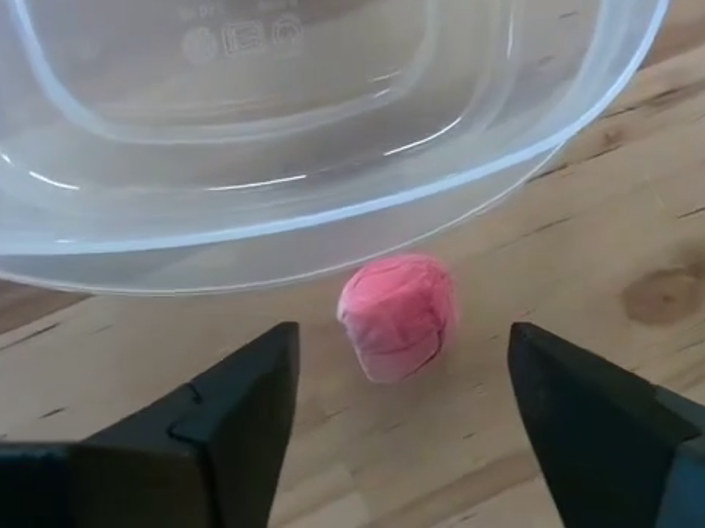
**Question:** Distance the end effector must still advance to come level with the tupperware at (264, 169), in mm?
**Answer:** 22

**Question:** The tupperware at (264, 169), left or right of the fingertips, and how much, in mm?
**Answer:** 36 left

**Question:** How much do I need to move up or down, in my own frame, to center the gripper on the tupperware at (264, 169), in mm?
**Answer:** 37 up

